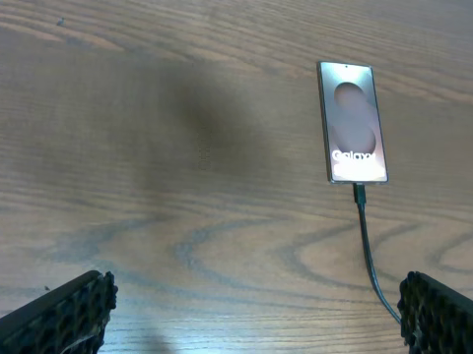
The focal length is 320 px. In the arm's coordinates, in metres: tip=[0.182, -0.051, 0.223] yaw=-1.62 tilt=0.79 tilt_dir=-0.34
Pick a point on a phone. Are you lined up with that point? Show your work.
Phone: at (352, 131)
Spot straight below the gripper: (190, 277)
Offset right in the picture ~ 0.188 m
Offset up in the picture ~ 0.178 m
Picture right, in the arm's axes = (cos(yaw), sin(yaw)) = (cos(-1.62), sin(-1.62)) = (-0.049, -0.999)
Picture up, in the arm's axes = (-sin(yaw), cos(yaw)) = (0.999, -0.049)
Move = offset right * picture right + offset up * picture up = 0.188 * (-0.049, -0.999) + 0.178 * (0.999, -0.049) = (0.169, -0.197) m
New position = tip + move = (0.182, -0.051) + (0.169, -0.197) = (0.351, -0.248) m
Length of the move = sqrt(0.169**2 + (-0.197)**2) = 0.260 m
Lined up (within 0.02 m)? 0.260 >= 0.02, so no
